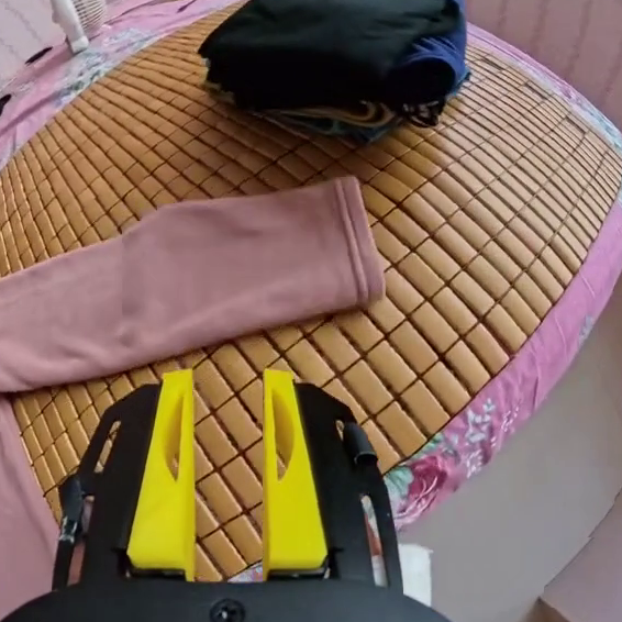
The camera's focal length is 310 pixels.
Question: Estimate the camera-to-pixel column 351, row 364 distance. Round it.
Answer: 28 cm

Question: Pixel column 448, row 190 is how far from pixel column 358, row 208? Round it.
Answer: 12 cm

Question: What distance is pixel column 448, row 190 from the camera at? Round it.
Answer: 34 cm

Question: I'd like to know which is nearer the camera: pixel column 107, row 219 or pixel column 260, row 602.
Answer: pixel column 260, row 602

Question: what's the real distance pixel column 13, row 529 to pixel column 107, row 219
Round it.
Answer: 46 cm

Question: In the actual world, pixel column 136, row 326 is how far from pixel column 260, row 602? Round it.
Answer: 31 cm

